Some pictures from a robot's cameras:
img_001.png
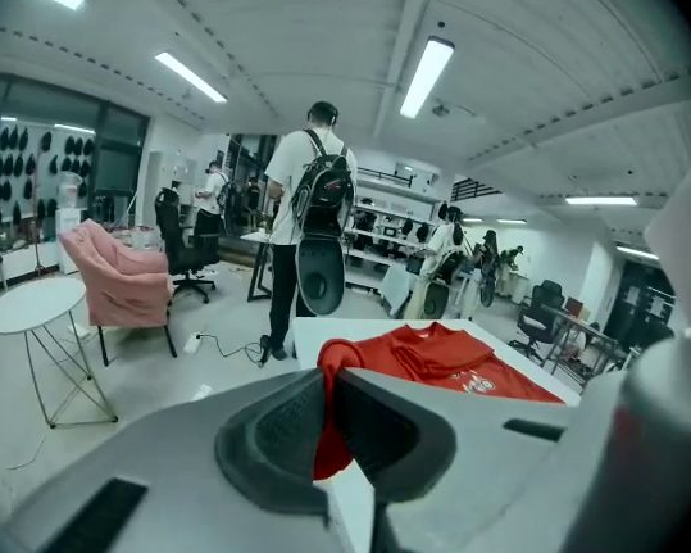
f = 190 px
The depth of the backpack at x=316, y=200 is 3.2 ft.
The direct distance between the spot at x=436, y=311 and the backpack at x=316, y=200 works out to 6.1 ft.
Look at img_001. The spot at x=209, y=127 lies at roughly 10.0 ft from the camera.
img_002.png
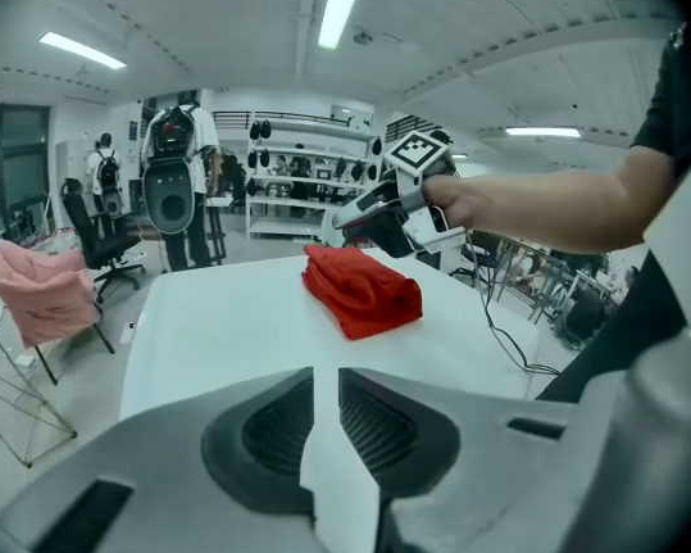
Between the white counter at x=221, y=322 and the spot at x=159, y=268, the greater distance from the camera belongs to the spot at x=159, y=268.
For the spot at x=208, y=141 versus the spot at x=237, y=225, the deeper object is the spot at x=237, y=225.
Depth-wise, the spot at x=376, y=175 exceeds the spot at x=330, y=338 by 8.7 ft.
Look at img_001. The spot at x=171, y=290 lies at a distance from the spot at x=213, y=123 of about 14.0 ft.
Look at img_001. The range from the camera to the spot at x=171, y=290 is 3.4 ft.
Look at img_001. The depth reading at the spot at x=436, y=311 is 7.0 ft.
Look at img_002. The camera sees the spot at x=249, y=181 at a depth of 8.1 ft.
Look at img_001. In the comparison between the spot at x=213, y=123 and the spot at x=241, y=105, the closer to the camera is the spot at x=241, y=105.
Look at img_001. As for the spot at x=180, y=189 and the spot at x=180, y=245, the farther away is the spot at x=180, y=189.
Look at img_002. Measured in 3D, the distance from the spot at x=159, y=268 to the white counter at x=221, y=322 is 7.7 ft.
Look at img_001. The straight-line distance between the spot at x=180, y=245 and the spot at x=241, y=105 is 9.4 ft.
